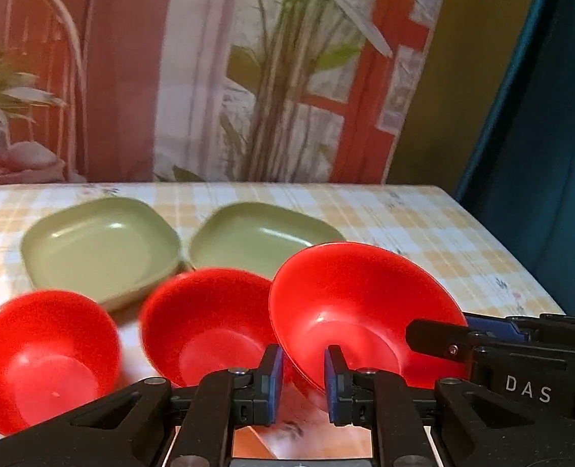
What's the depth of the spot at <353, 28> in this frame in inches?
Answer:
18.6
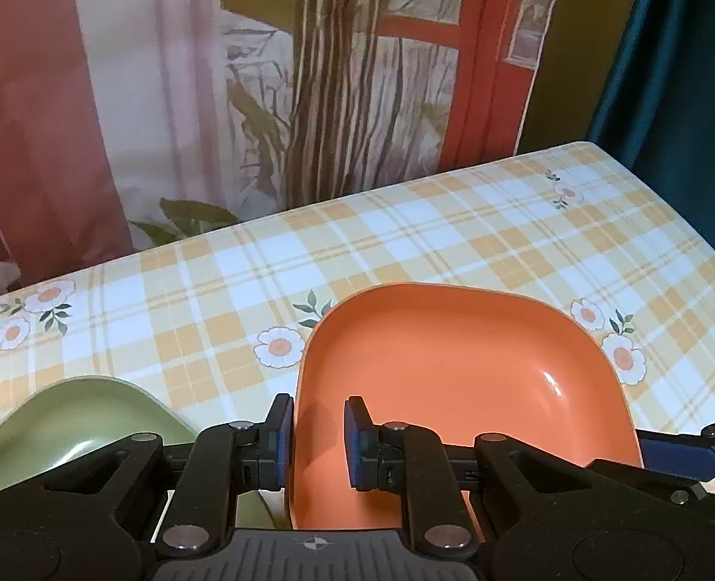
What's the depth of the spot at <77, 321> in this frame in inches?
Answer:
8.6
